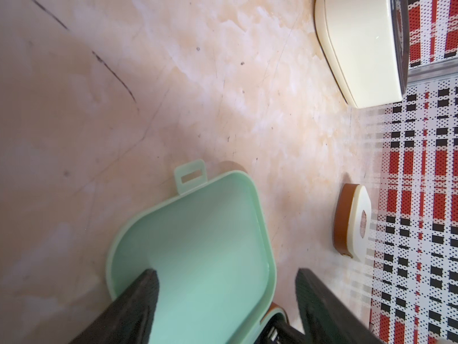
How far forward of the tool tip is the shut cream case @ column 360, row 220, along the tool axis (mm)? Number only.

178

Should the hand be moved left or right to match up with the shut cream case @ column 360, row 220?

right

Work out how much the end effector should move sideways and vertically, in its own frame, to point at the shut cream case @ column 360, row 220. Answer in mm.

right by 217, then down by 118

